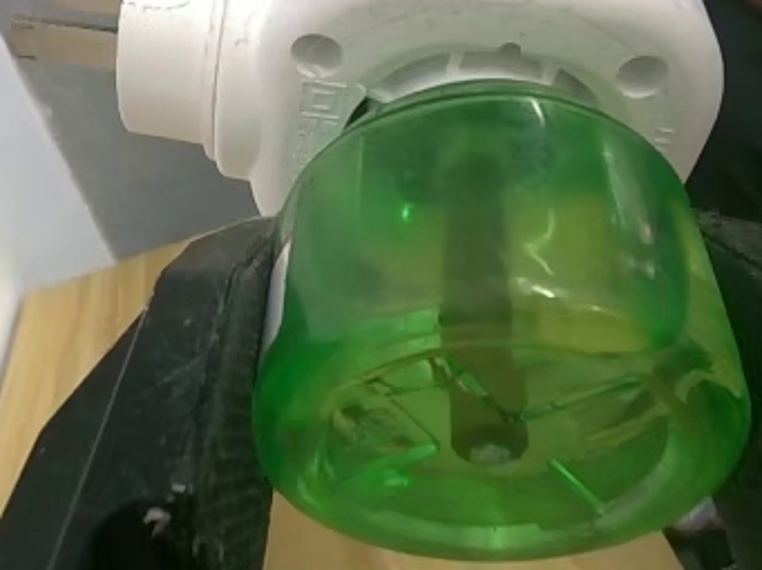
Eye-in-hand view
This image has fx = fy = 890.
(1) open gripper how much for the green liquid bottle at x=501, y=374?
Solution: I'd put it at 3.9 centimetres.
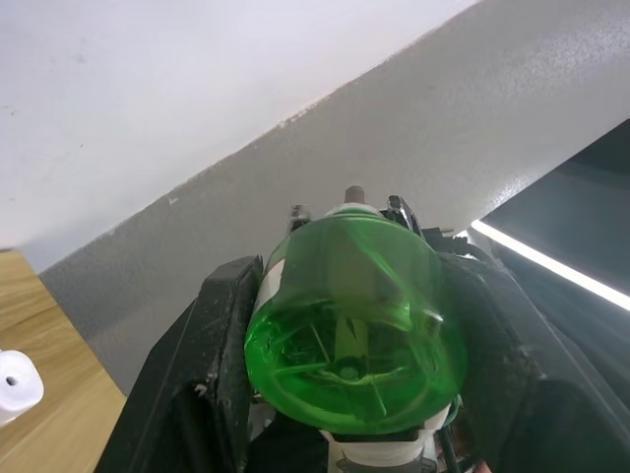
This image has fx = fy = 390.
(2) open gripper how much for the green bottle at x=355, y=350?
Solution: I'd put it at 4.0 centimetres.
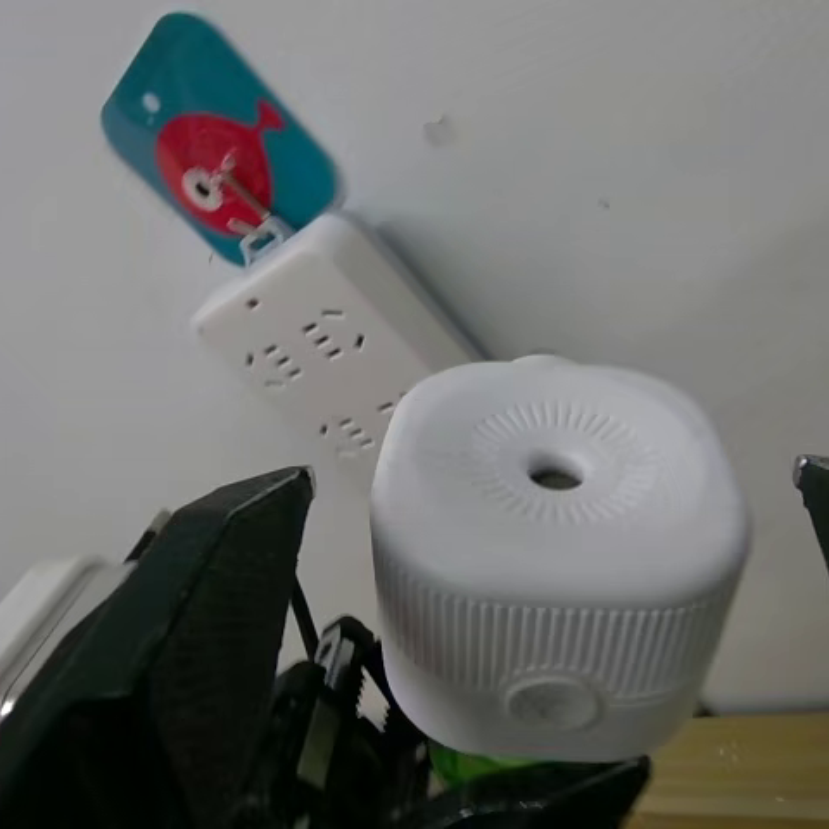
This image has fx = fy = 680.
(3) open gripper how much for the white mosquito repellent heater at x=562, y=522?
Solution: I'd put it at 4.7 centimetres.
